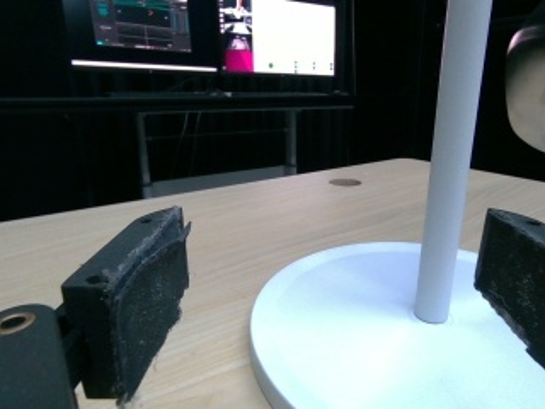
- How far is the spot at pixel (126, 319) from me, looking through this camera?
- 7.1 cm
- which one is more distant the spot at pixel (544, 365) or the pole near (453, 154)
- The pole near (453, 154)
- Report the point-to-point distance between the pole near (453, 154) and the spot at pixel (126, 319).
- 16.9 cm
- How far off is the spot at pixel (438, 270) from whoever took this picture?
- 19.6 cm
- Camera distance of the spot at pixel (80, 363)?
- 6.8 cm
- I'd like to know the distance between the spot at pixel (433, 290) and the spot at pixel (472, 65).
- 11.9 cm
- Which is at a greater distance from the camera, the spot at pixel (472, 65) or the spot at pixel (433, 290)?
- The spot at pixel (433, 290)
